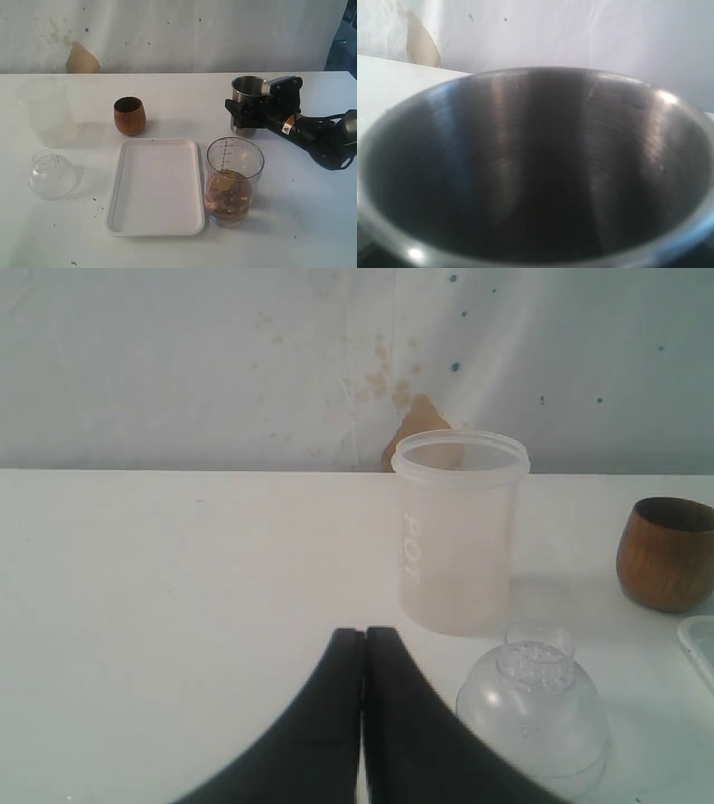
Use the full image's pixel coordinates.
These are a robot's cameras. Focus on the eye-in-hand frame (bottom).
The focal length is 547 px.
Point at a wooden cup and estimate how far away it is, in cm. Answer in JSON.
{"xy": [668, 554], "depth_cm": 40.6}
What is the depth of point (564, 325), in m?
0.635
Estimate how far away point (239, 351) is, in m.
0.673
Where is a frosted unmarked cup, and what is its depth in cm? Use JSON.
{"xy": [457, 538], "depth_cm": 37.4}
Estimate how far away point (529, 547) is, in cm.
53.7
